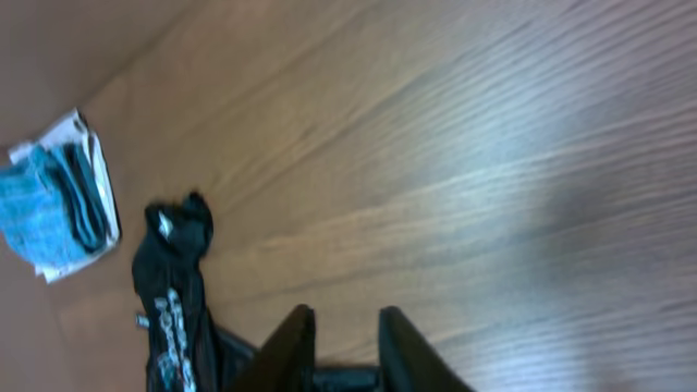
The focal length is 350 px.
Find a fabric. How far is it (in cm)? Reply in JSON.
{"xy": [51, 211], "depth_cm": 66.2}
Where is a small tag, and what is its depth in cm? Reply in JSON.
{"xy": [142, 319], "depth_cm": 68.5}
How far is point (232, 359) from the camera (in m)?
0.568
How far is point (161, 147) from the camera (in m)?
0.606
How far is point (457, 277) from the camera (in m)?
0.392
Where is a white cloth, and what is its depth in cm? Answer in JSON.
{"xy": [69, 131], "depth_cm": 68.7}
